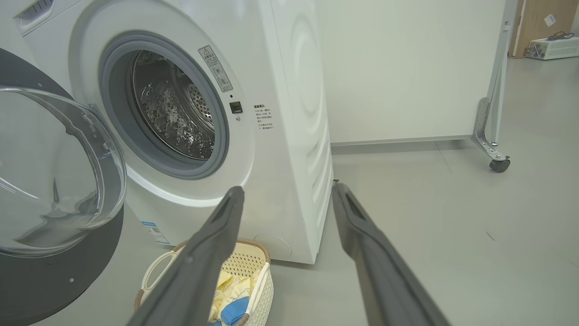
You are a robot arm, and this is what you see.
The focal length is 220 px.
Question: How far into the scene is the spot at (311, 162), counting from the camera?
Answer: 57.9 centimeters.

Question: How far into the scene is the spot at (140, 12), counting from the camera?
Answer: 38.1 centimeters.

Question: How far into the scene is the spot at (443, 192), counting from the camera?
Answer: 78.7 centimeters.

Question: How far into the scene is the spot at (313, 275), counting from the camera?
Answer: 61.6 centimeters.

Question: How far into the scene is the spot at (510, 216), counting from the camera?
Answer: 64.4 centimeters.

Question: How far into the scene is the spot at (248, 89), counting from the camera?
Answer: 38.9 centimeters.

